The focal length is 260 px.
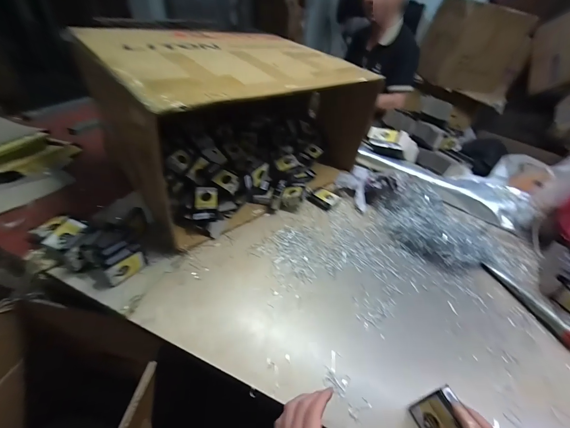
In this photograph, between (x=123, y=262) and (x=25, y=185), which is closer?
(x=123, y=262)

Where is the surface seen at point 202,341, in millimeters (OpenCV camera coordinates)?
(-136, 209, 425)

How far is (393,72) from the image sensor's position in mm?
1202

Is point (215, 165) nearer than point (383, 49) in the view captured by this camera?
Yes

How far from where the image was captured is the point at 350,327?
0.467 meters

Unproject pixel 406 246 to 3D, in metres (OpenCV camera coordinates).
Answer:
(0.293, 0.077, 0.623)

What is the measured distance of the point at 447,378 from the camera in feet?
1.397

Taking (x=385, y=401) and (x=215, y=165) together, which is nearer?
(x=385, y=401)

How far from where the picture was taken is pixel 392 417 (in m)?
0.375

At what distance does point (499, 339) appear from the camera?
479 millimetres

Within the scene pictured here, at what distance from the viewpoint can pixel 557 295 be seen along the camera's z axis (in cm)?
55.6

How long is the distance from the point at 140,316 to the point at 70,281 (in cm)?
14.8

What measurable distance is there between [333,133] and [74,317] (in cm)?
80.9

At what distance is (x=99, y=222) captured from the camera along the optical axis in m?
0.514

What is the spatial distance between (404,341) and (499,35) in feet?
6.441

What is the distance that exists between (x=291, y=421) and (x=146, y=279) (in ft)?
1.155

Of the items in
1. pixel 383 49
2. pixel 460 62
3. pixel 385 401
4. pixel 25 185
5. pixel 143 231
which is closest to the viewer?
pixel 385 401

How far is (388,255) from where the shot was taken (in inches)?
23.99

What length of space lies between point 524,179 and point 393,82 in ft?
2.293

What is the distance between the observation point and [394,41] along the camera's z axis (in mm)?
1153

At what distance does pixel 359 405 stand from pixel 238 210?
0.460m

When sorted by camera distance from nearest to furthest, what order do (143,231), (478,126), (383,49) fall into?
(143,231)
(383,49)
(478,126)

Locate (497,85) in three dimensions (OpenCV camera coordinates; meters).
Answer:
(1.428, -0.860, 1.739)
